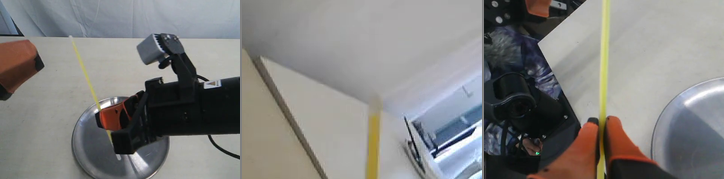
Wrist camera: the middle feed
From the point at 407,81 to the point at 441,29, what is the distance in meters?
0.30

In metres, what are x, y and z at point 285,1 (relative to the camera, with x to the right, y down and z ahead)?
(-0.170, -0.201, 1.056)

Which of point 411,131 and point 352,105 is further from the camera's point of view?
point 411,131

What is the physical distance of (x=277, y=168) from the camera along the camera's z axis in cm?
79.8

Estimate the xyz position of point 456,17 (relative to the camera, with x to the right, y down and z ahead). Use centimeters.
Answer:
(33.1, -25.6, 154.0)

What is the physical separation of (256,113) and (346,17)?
444 millimetres

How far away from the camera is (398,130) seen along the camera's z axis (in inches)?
75.01

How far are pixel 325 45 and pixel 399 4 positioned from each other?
24.4 cm

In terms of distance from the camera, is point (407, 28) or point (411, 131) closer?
point (407, 28)

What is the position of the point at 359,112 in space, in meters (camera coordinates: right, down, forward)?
(-0.009, 0.077, 1.506)

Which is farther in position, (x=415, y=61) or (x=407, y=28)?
(x=415, y=61)

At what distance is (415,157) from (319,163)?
0.86 m

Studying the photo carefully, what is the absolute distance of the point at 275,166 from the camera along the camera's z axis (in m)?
0.80

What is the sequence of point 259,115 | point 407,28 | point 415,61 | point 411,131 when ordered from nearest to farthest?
1. point 259,115
2. point 407,28
3. point 415,61
4. point 411,131

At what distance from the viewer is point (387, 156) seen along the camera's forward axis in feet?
4.73

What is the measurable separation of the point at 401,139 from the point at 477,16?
594mm

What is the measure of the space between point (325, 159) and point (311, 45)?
39.5 centimetres

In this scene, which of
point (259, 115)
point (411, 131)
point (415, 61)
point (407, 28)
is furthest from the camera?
point (411, 131)

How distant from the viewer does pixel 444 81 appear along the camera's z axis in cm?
201.2

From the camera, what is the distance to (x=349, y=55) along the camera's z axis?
1.39 m

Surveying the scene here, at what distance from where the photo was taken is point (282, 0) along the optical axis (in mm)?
1048

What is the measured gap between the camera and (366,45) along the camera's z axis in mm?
1395

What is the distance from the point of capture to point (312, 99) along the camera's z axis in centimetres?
117.3
